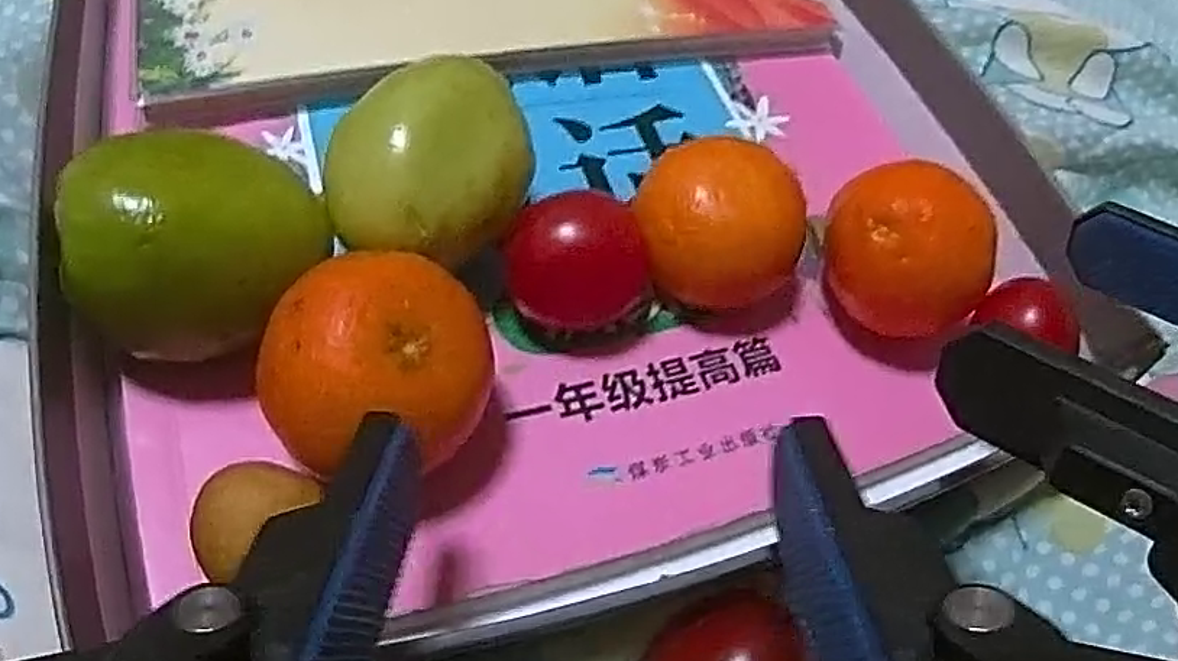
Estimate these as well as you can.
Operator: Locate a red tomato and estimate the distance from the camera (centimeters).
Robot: <575, 256>, 17.1 centimeters
